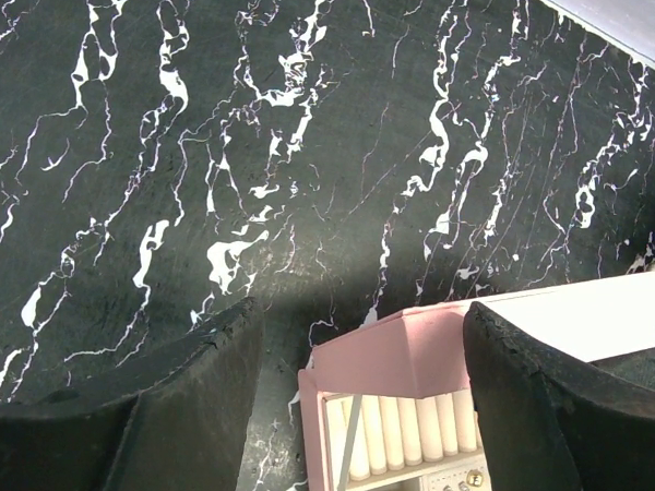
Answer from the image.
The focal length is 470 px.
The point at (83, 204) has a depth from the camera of 35 centimetres.
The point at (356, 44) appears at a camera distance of 41 centimetres.
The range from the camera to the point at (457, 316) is 15 centimetres.
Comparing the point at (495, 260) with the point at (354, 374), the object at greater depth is the point at (495, 260).
